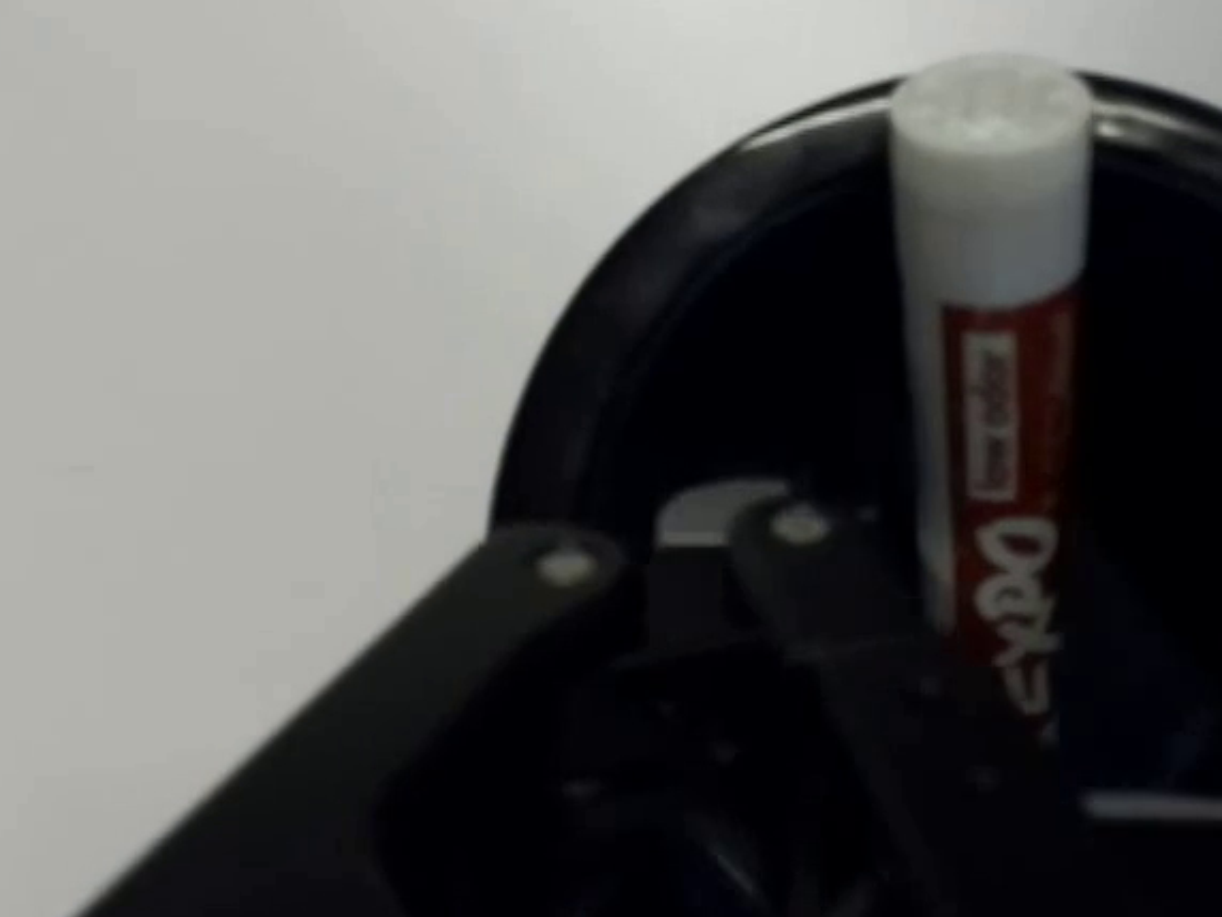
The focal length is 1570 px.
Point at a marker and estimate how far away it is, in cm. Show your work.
Pixel: (988, 110)
Edge pixels: (910, 392), (1072, 399)
Size in pixels = √((1072 - 910)² + (399 - 392)²) = 162 px
True size ≈ 1.6 cm
Distance from the camera = focal length · true size / size in pixels = 1570 · 1.6 / 162 = 15.5 cm
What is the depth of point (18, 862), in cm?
22.9
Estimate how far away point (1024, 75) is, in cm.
14.8
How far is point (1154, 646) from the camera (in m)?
0.22
